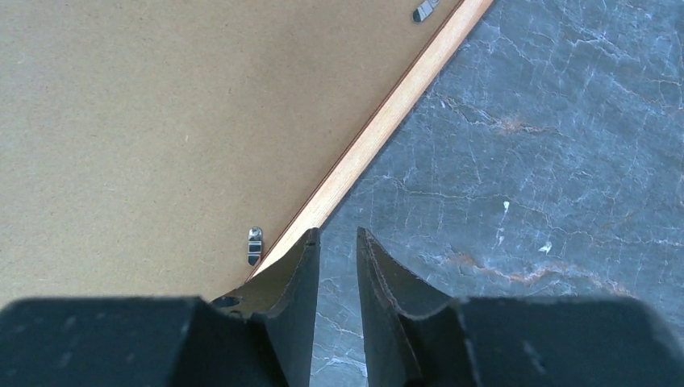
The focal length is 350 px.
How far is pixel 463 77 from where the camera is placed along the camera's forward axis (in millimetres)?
230

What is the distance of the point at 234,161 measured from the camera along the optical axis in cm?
21.3

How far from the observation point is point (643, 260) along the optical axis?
0.272 meters

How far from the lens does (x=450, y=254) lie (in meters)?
0.244

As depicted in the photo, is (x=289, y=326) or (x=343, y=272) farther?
(x=343, y=272)

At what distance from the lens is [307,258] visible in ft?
0.348

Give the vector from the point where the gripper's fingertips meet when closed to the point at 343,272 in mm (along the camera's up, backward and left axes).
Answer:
(-35, -84, -3)

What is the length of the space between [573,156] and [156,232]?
28.8cm

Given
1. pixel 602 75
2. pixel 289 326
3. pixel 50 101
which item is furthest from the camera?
pixel 602 75

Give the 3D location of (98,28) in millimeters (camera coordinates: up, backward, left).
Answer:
(93, -193, 135)

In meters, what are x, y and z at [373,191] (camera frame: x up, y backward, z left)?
(0.002, -0.230, -0.022)

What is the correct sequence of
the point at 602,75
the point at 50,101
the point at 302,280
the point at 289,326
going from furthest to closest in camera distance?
the point at 602,75
the point at 50,101
the point at 302,280
the point at 289,326

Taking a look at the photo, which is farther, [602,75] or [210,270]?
[602,75]

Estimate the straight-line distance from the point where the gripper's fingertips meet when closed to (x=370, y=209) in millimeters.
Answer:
85

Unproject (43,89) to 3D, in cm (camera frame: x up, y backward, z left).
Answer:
(5.9, -19.2, 16.6)

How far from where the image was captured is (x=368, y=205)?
0.757ft

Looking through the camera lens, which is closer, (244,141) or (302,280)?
(302,280)

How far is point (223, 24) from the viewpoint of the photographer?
203 mm

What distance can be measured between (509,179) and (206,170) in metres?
0.203

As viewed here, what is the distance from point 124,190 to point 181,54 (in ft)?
0.285

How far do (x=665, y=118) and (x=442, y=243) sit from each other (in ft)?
0.642

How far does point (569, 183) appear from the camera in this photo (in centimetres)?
25.3

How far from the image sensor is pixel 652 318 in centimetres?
3.2

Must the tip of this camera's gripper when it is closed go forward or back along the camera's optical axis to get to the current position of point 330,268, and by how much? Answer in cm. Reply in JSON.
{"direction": "forward", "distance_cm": 8.2}

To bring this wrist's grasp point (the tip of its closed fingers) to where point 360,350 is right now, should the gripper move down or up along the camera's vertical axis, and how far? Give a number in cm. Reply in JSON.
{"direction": "down", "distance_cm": 9.2}

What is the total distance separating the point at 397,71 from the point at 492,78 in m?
0.067

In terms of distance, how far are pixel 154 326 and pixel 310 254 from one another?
0.261 ft
